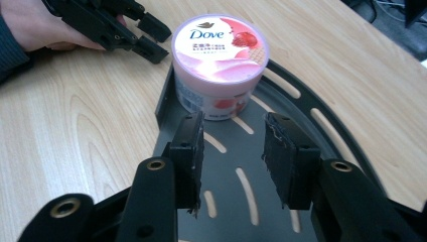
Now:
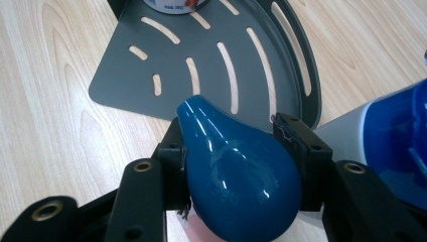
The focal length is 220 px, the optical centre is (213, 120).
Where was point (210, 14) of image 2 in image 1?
[251, 118]
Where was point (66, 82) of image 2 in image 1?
hidden
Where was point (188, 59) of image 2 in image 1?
[238, 170]
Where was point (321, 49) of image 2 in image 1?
[362, 149]
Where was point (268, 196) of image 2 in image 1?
out of view
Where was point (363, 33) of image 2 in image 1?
[393, 130]
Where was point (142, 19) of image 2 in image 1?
hidden
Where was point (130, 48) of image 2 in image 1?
hidden
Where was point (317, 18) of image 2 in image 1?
[349, 117]
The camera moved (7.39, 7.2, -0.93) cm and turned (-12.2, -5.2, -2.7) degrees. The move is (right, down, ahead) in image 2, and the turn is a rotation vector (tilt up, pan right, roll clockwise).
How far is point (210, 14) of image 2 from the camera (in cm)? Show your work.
In image 1: (251, 118)
Lens distortion: small
Corrected for the turn = (251, 118) rotated by (12.2, 5.2, 2.7) degrees = (274, 72)
Disparity in x = 274 − 210 = 64 px
Pixels from centre = 274 − 213 = 61 px
Depth = (focal length × move right − pixels from centre × move ahead) / disparity = (220 × 7.39 − 61 × (-0.93)) / 64 = (1625.8 − (-56.73)) / 64 = 1682.53 / 64 = 26.3 cm
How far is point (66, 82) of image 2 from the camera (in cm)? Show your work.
In image 1: hidden, so can't triangulate
Depth by eye ≈ 23.0 cm
